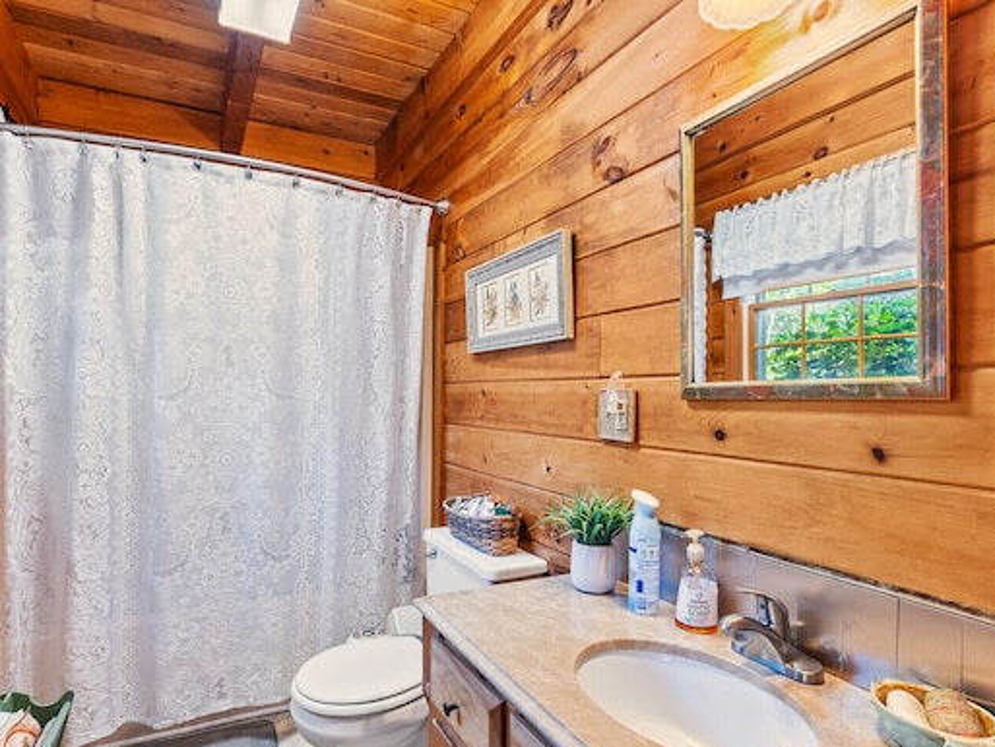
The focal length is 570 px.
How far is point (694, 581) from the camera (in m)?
1.063
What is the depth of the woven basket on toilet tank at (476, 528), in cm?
164.1
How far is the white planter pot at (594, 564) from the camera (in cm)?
126.7
